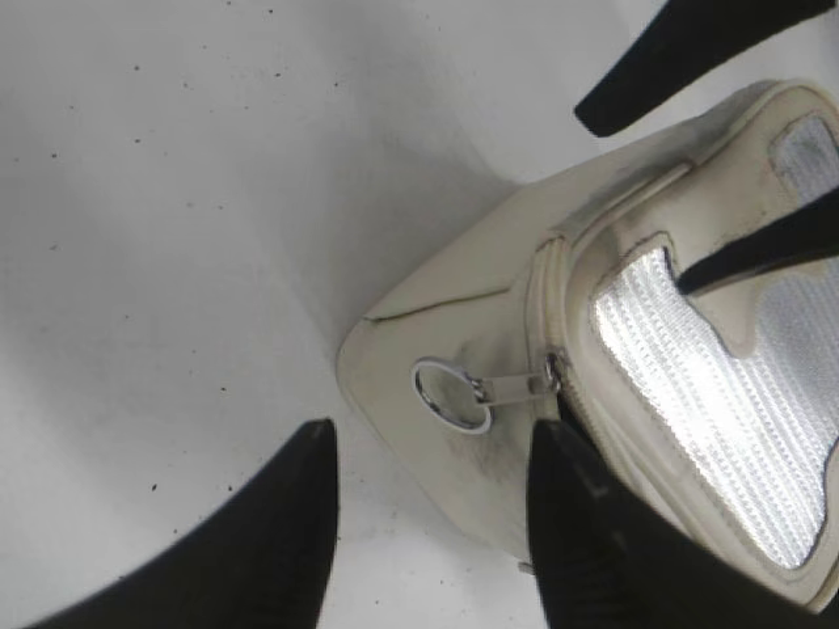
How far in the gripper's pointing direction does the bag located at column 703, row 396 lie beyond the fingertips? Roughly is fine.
3 inches.
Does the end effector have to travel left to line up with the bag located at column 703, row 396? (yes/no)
No.
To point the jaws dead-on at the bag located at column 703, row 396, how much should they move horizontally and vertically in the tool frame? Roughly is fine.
3 inches right / 1 inch down.
